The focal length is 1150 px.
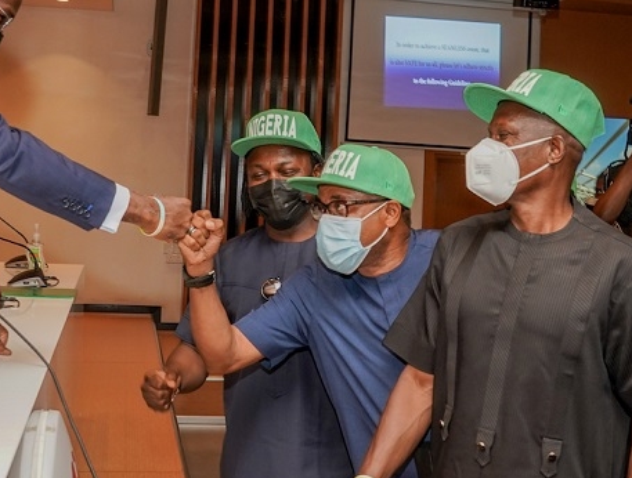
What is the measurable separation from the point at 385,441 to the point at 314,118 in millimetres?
8994

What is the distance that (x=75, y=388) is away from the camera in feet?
18.3

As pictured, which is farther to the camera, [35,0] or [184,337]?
[35,0]

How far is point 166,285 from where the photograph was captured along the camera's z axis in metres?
11.5

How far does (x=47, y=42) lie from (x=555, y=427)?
991 centimetres

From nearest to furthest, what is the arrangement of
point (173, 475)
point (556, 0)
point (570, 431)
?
point (570, 431) < point (173, 475) < point (556, 0)

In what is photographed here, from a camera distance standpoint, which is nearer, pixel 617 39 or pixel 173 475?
pixel 173 475

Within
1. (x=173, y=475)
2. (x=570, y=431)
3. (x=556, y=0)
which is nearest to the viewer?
(x=570, y=431)

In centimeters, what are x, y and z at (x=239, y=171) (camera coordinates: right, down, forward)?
(-73, -66, 1129)

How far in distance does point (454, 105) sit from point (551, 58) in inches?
43.6

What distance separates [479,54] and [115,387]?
21.7 ft

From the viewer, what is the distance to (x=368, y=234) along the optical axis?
2726mm

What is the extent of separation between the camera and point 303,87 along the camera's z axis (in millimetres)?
11226

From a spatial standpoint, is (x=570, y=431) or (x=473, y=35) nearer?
(x=570, y=431)

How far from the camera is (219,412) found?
7462 mm

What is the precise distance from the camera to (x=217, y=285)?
336 centimetres

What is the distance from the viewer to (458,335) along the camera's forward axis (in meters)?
2.23

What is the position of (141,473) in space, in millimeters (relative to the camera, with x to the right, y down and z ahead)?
(-598, 809, 4117)

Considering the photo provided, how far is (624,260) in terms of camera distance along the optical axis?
2.12 meters

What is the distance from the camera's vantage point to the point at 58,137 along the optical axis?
11.3 metres

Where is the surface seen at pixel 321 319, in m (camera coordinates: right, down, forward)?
(0.02, 0.19, 2.77)

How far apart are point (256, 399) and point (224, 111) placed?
8392 mm

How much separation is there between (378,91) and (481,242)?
30.1ft
